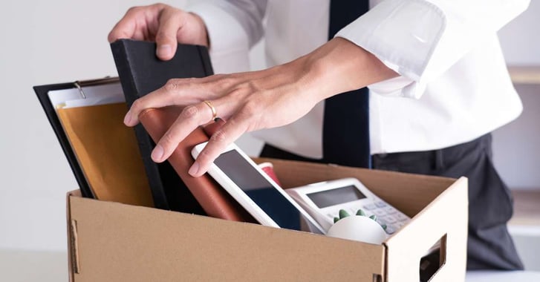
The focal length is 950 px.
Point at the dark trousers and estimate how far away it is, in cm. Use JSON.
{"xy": [481, 194], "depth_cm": 127.7}
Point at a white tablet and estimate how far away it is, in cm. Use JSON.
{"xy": [257, 191], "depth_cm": 93.5}
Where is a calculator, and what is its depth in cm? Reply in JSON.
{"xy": [347, 201], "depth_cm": 104.2}
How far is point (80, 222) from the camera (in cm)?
93.0
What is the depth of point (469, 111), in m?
1.201
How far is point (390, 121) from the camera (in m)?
1.192
